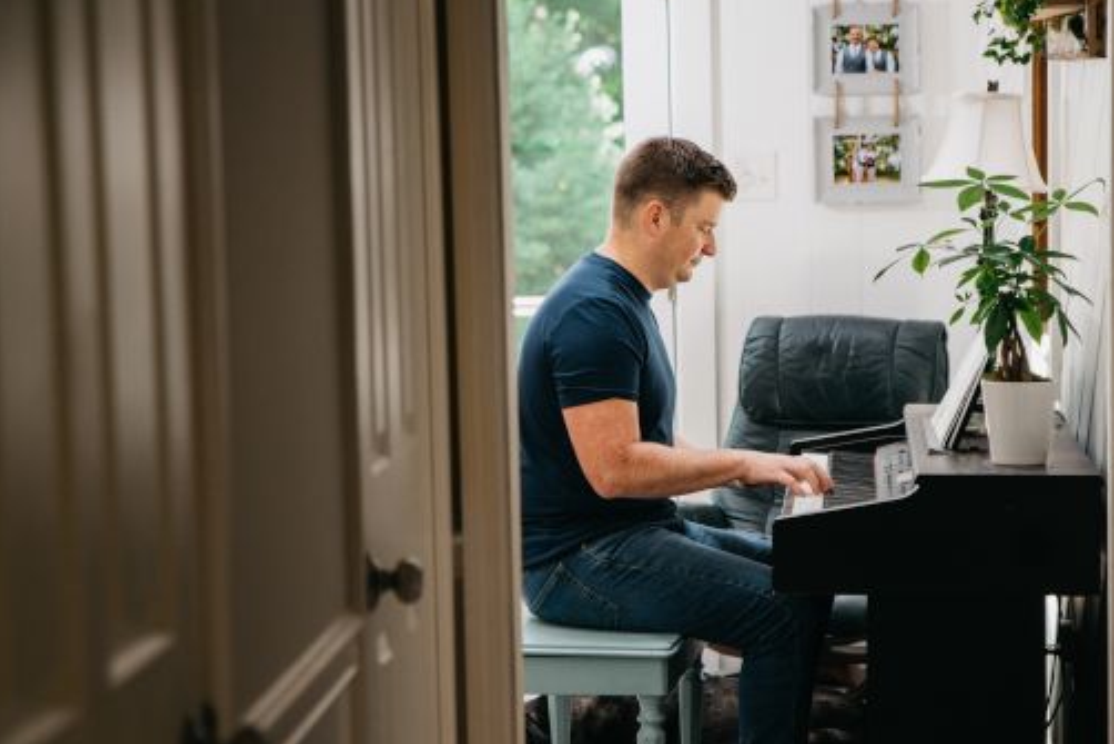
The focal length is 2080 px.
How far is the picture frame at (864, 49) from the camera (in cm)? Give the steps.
Endpoints: (814, 59), (914, 59)
Physical span: about 26.7 cm
Span in pixels = 914 - 814 = 100 px
Depth = focal length * physical span / span in pixels = 2080 * 26.7 / 100 = 555.4 cm
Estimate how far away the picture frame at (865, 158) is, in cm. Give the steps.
Endpoints: (819, 163), (914, 163)
Physical span: about 25.8 cm
Span in pixels = 914 - 819 = 95 px
Depth = focal length * physical span / span in pixels = 2080 * 25.8 / 95 = 564.9 cm
